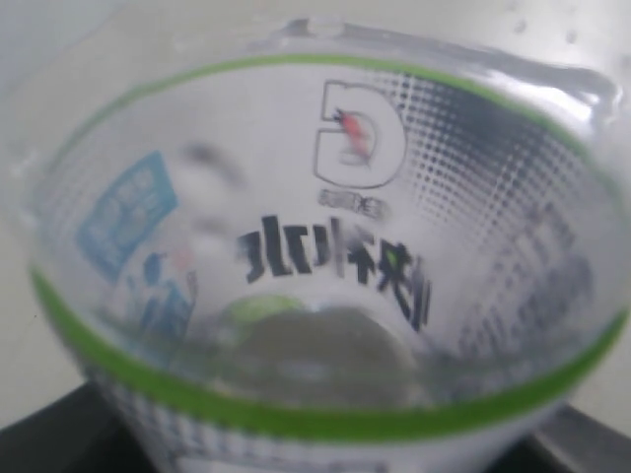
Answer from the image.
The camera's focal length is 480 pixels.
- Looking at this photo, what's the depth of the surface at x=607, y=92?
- 12.4 inches
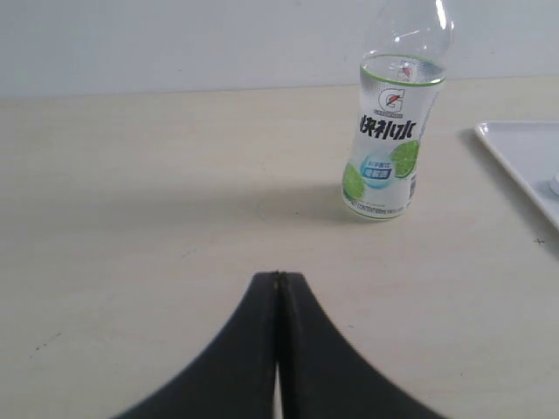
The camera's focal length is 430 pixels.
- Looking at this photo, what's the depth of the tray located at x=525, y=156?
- 20.3 inches
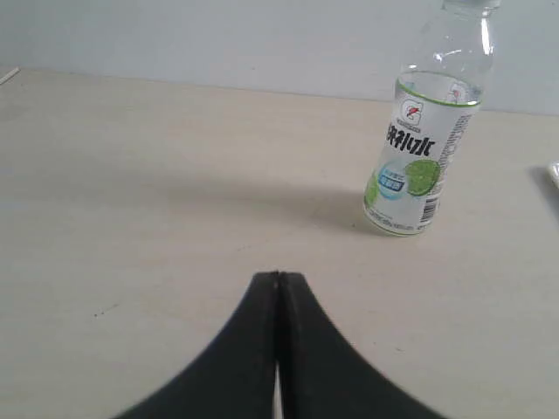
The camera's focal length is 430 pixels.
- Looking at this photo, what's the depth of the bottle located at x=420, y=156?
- 13.7 inches
